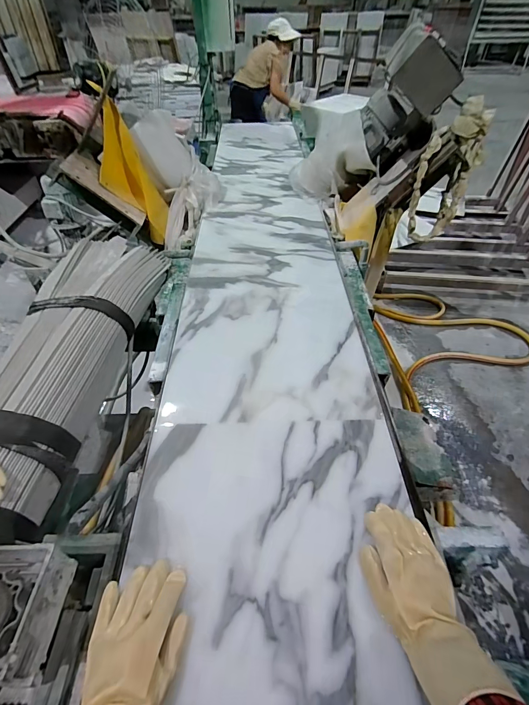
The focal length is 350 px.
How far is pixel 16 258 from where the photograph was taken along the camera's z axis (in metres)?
2.170

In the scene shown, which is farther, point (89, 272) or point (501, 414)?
point (501, 414)

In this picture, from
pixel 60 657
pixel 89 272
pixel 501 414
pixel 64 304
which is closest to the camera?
pixel 60 657

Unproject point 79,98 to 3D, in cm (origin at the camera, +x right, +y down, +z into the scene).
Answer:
(-116.0, -159.5, 223.1)

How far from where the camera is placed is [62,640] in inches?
19.40

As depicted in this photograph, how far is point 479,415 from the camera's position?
5.241ft

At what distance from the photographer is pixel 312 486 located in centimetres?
60.9

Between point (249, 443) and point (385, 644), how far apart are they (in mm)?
349

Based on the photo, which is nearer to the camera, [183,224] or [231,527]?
[231,527]

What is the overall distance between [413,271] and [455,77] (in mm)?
1428

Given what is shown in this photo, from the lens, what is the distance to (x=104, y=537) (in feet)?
1.985

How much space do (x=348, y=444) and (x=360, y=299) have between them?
465 mm

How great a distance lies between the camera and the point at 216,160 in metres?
1.784

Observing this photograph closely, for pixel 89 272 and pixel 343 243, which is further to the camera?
pixel 343 243

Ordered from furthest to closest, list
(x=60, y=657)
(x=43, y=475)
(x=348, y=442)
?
(x=43, y=475)
(x=348, y=442)
(x=60, y=657)

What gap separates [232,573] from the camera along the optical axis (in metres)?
0.520

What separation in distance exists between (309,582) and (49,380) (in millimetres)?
733

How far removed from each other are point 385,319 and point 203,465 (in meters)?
1.676

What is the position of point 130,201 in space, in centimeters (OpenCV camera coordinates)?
(-48.4, -54.5, 128.3)

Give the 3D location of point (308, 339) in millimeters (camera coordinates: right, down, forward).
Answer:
(106, -31, 859)

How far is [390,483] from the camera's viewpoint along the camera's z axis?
0.610m

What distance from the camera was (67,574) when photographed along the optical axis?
52.3 cm

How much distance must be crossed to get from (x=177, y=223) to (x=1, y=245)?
1.547 metres
